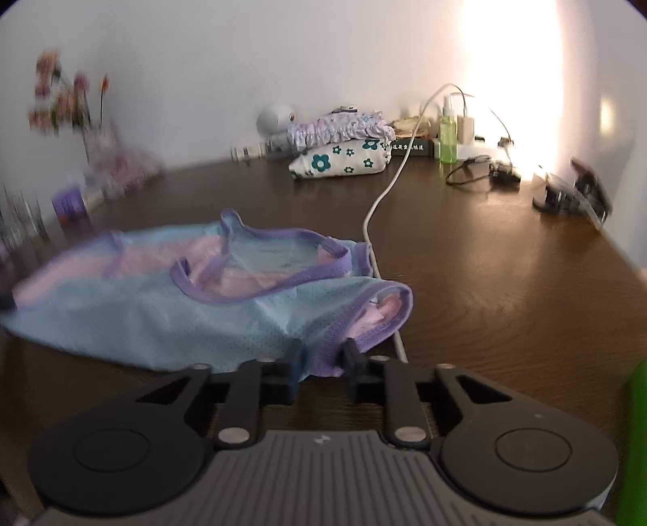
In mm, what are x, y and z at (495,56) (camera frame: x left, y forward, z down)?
(-367, 445, -476)

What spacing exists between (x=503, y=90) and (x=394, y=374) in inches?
27.66

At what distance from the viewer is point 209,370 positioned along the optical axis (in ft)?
0.275

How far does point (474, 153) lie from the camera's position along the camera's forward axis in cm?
49.2

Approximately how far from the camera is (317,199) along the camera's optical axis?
39.1cm

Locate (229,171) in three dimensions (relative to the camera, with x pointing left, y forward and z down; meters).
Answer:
(0.211, 0.618, -0.232)

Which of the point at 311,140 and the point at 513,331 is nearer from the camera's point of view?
the point at 513,331

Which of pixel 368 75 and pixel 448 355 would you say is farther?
pixel 368 75

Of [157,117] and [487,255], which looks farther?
[157,117]

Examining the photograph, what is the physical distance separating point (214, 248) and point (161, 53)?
30.35 inches

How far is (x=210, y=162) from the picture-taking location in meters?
0.743

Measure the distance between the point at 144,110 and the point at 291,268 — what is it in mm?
863

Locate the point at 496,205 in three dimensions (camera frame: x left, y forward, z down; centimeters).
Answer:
(-21.9, 33.5, -9.0)

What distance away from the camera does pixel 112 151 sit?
29.59 inches

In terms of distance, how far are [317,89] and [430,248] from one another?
0.545m

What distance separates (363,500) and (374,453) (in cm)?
1.3

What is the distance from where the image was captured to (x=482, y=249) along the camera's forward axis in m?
0.254

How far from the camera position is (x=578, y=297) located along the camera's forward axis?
0.182 m

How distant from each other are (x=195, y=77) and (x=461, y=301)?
83.3 centimetres

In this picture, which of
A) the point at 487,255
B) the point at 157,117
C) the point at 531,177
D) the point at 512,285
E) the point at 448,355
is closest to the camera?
the point at 448,355

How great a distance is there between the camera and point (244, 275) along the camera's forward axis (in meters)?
0.243

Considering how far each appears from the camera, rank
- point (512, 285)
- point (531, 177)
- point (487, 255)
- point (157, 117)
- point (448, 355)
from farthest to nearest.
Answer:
point (157, 117), point (531, 177), point (487, 255), point (512, 285), point (448, 355)

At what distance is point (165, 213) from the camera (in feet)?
1.450
